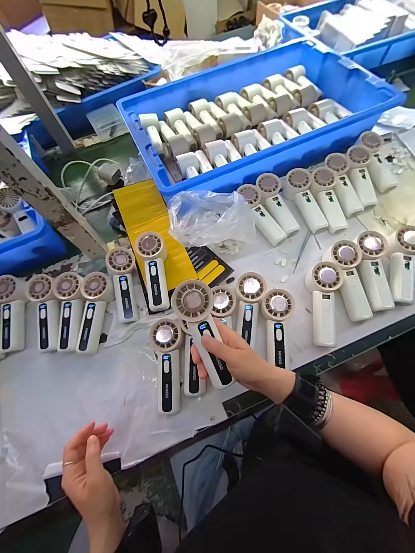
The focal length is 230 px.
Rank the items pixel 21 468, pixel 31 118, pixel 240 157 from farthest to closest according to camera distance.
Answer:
pixel 31 118, pixel 240 157, pixel 21 468

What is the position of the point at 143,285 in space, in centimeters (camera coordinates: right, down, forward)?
(-13.4, 1.9, 48.1)

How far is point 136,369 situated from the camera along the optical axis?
1.469ft

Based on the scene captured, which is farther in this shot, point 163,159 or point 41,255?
point 163,159

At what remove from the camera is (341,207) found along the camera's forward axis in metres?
0.536

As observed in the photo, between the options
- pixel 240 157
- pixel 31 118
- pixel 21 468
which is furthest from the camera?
pixel 31 118

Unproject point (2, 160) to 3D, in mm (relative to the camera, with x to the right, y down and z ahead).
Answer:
(-282, -160, 315)

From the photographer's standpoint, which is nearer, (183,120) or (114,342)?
(114,342)

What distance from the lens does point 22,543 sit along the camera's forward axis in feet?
3.833

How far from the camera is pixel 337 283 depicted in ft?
1.404

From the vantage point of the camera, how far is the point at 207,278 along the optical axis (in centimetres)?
47.0

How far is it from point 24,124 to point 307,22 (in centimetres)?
113.1

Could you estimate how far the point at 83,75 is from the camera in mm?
759

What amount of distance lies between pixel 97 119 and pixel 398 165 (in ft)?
3.037

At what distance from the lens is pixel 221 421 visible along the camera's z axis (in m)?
0.404

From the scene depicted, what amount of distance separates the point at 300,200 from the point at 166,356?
456mm

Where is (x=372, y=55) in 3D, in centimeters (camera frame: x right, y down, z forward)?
(55.2, -73.9, 76.4)

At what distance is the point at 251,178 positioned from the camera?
0.585 m

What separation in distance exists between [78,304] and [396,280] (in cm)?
63.8

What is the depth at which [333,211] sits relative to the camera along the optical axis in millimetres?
523

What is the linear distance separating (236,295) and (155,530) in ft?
1.257

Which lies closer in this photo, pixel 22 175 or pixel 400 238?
pixel 22 175

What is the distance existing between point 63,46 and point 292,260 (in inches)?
43.95
